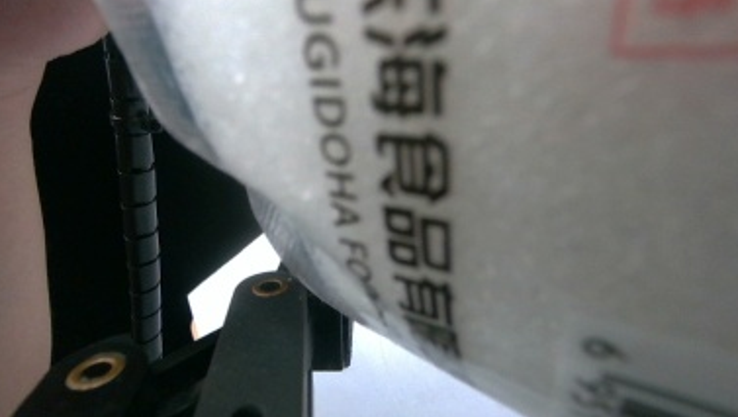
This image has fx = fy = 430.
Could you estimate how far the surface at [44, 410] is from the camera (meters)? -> 0.064
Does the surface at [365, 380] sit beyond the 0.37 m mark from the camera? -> No
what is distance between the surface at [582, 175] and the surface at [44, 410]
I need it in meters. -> 0.079
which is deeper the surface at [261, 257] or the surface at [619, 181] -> surface at [261, 257]
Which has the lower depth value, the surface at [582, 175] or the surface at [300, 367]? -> surface at [582, 175]
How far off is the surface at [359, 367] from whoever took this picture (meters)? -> 0.268
